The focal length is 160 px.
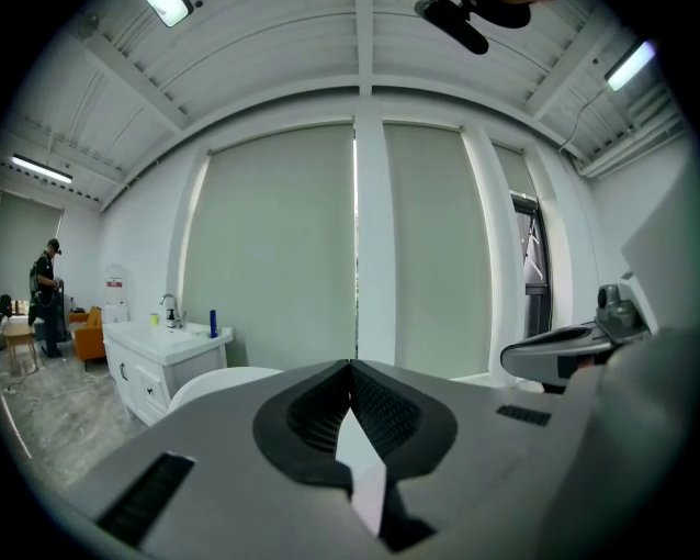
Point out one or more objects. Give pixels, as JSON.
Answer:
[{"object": "vanity", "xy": [164, 351]}]

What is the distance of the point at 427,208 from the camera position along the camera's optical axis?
1.071 m

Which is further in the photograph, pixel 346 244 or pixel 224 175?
pixel 224 175

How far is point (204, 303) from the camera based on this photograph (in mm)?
1096

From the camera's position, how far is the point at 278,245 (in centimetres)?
109.0

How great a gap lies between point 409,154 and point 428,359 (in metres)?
1.553

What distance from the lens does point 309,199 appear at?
1104 millimetres

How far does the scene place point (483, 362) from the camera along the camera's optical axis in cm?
96.9

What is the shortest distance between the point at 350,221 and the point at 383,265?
15.47 inches

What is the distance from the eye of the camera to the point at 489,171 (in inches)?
36.25

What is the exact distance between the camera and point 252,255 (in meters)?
1.097

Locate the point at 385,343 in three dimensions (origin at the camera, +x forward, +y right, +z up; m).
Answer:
(0.877, 0.198, -0.351)

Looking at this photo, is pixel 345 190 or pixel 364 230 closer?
pixel 364 230

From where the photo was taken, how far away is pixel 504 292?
0.913m

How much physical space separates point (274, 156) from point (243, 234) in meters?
0.733

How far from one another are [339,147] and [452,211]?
1008 mm

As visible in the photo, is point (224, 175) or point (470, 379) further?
point (224, 175)

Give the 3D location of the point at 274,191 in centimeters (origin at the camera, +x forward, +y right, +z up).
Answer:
(112.8, -57.7, 68.1)
